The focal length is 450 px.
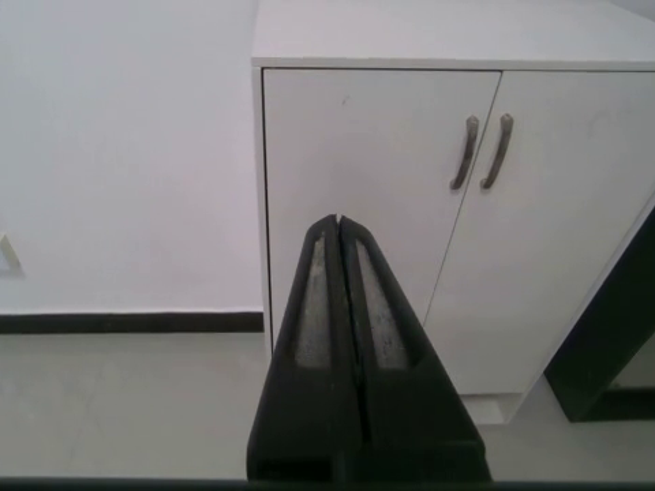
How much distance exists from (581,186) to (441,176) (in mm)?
163

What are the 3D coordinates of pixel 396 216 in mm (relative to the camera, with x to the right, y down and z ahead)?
(77, -33, 514)

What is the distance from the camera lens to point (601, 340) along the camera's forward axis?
788 mm

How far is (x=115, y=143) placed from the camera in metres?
0.69

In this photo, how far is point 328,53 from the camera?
0.39 meters

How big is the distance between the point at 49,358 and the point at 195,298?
0.34 m

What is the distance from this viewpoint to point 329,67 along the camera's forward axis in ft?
1.28

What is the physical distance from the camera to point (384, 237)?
534mm

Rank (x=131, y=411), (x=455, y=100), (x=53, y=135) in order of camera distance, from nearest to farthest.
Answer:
(x=455, y=100)
(x=53, y=135)
(x=131, y=411)

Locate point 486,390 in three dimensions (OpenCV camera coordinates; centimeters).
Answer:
(28.0, 25.8, 80.5)

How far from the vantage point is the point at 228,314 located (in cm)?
96.2

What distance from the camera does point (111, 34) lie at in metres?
0.59

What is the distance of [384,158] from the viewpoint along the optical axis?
46.1cm

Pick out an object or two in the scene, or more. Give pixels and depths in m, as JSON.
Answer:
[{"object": "white cabinet", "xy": [414, 205], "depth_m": 0.507}]

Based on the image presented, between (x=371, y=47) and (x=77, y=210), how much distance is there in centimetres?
60.8

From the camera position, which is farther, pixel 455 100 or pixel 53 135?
pixel 53 135

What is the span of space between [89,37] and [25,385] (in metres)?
0.70

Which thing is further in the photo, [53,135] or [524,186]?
[53,135]
